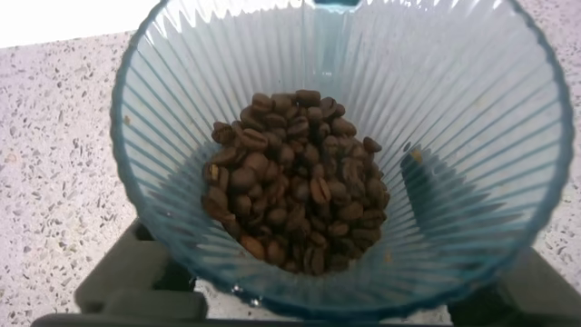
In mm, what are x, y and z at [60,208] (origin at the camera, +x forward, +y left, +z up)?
(157, 122, -22)

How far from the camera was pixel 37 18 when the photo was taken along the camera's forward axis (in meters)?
0.19

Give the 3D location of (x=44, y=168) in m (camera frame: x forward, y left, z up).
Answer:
(0.165, 0.138, -0.001)

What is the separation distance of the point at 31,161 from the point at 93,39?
0.09m

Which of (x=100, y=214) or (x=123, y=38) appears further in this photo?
(x=123, y=38)

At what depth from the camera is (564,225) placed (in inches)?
6.08

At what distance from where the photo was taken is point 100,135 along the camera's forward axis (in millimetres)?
172

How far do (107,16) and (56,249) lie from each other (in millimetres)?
150

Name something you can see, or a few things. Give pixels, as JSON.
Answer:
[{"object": "ribbed blue-grey cup", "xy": [345, 155]}]

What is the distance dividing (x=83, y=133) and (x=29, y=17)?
3.59 inches

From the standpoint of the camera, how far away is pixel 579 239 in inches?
5.99

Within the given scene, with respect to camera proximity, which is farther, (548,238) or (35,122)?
(35,122)

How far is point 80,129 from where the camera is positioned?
173mm

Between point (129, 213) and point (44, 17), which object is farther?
point (44, 17)

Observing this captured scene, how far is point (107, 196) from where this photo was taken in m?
0.16

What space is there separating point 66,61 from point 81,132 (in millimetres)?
57

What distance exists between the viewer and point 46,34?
0.20m

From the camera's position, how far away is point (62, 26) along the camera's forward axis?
0.20 metres
